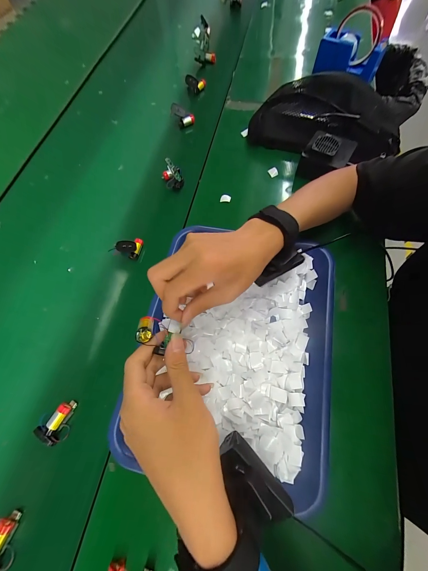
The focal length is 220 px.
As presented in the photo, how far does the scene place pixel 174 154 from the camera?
23.45 inches

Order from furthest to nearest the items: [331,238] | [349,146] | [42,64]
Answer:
1. [42,64]
2. [349,146]
3. [331,238]

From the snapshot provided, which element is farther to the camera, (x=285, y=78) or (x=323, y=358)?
(x=285, y=78)

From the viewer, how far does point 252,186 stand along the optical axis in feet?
1.496

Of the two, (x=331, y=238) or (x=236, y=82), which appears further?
(x=236, y=82)

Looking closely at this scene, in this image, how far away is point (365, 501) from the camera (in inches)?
9.77

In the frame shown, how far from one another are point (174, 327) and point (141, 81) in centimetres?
133.7

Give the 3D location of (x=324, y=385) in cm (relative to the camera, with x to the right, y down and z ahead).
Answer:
(13.4, 12.1, 27.0)

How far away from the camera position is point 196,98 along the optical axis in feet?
1.932

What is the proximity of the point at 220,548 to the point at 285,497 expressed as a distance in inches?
2.95

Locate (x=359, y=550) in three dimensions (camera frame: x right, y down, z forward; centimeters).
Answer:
(14.3, 26.1, 21.9)

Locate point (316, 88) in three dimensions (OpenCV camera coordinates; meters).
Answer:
(0.206, -0.395, 0.447)

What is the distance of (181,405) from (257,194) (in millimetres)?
402

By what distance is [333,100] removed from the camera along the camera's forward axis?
0.444 m

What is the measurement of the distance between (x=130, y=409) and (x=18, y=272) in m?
0.390

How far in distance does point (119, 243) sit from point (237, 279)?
23.5cm

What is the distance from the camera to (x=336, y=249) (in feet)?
1.119

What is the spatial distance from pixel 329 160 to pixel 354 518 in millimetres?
492

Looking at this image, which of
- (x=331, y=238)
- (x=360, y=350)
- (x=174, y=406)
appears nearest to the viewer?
(x=174, y=406)

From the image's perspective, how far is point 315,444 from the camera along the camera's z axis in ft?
0.840

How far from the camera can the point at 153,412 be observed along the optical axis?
0.557ft

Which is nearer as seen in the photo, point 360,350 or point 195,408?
point 195,408

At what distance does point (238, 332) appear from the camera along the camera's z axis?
1.047 feet
